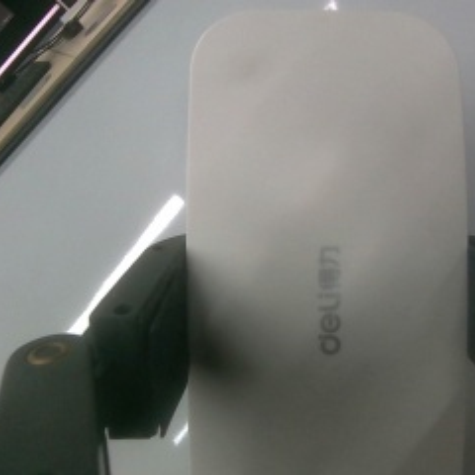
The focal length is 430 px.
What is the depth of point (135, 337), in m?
0.068
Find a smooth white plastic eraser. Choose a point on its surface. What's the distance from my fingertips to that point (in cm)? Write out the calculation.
Where the fingertips would meet: at (319, 266), depth ≈ 11.4 cm
Smooth white plastic eraser: at (327, 183), depth ≈ 9.3 cm
Forward = object depth − fingertip depth = 9.3 − 11.4 = -2.1 cm
Right of the fingertips ≈ 0.0 cm
Down from the fingertips ≈ -1.9 cm
Straight-line distance = √(forward² + right² + down²) = √((-2.1)² + 0.0² + (-1.9)²) = 2.8 cm
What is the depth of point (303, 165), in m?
0.094
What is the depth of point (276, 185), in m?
0.094
